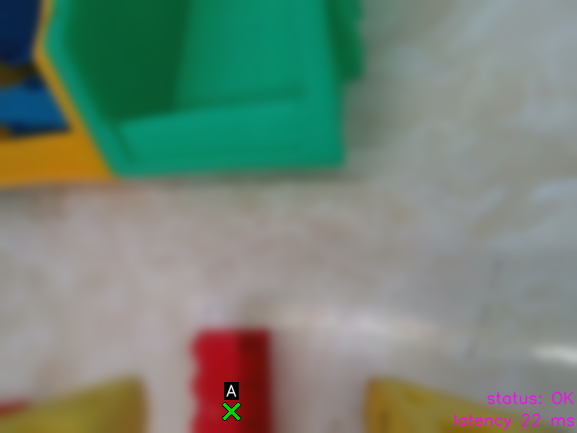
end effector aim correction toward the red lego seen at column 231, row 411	Left 1 cm, down 5 cm.
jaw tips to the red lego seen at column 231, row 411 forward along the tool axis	4 cm.
